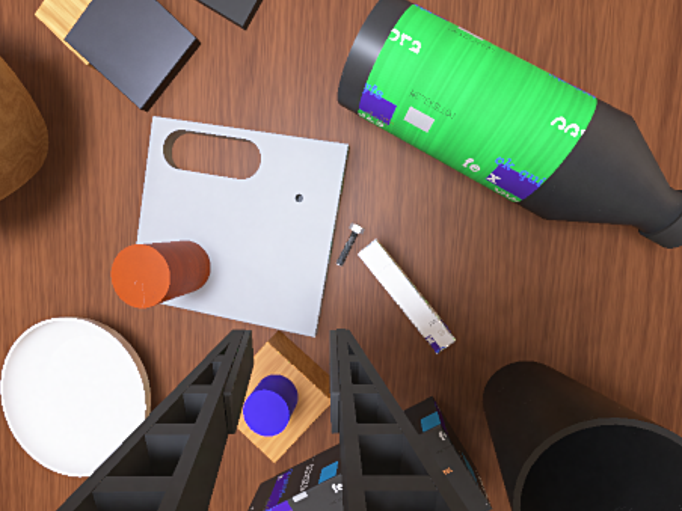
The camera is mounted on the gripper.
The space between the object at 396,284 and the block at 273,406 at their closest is 2.9 inches.
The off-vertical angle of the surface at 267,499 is 0°.
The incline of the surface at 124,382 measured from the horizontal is 0°.
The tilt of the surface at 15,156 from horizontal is 67°.
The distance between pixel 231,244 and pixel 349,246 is 3.3 inches.
